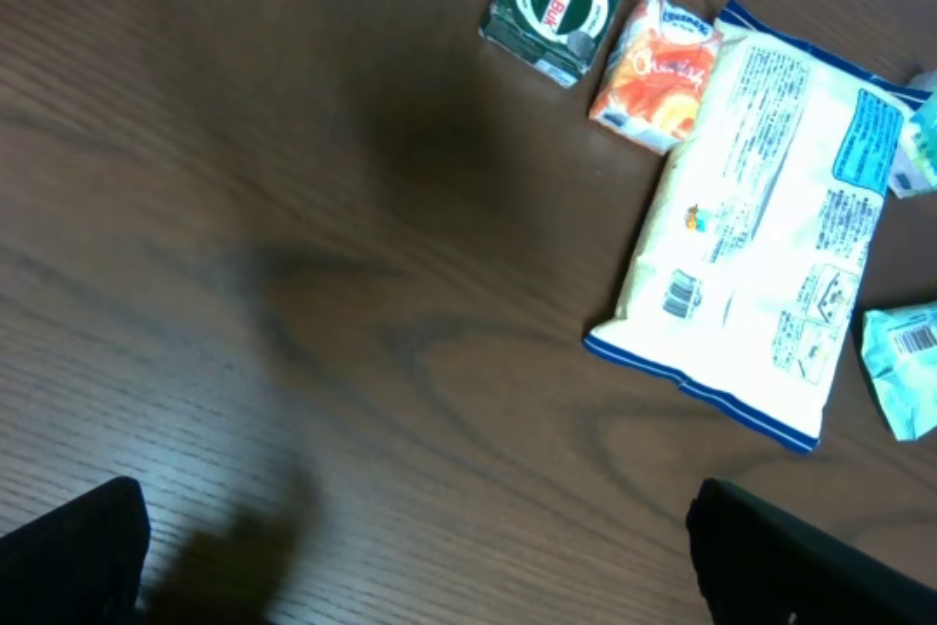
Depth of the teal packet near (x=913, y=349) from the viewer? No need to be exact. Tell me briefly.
About 351 mm.
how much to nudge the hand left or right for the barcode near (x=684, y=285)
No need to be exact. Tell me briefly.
144 mm right to line up with the barcode near (x=684, y=285).
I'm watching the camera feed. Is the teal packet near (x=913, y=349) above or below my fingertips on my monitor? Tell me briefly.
The teal packet near (x=913, y=349) appears above the fingertips in the picture.
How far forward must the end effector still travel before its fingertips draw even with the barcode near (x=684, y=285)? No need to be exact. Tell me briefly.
About 202 mm along the axis.
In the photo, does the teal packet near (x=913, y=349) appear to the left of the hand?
No
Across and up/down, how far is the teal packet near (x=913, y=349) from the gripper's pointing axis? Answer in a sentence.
The in-plane displacement from the gripper axis to the teal packet near (x=913, y=349) amounts to 316 mm right and 103 mm down.
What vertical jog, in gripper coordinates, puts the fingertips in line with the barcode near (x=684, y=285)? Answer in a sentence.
For the arm to point straight at the barcode near (x=684, y=285), its up/down shift in the end effector's frame is 45 mm down.
